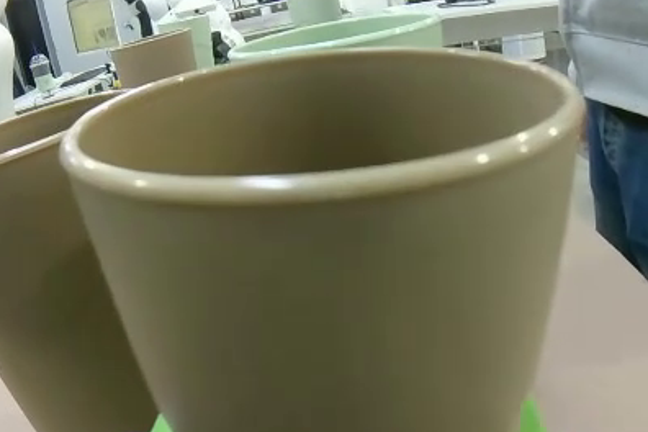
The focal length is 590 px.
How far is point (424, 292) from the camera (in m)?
0.061
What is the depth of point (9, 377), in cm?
17.0
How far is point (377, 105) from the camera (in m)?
0.119
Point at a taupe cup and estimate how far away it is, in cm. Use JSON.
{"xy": [328, 231], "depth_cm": 5.7}
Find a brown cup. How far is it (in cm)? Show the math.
Pixel: (164, 56)
Opposite edges: (117, 69), (194, 47)
Size in pixels = √((194 − 117)² + (69 − 47)²) = 80 px
Actual size ≈ 8.2 cm
Depth = focal length × actual size / size in pixels = 590 × 8.2 / 80 = 60.5 cm
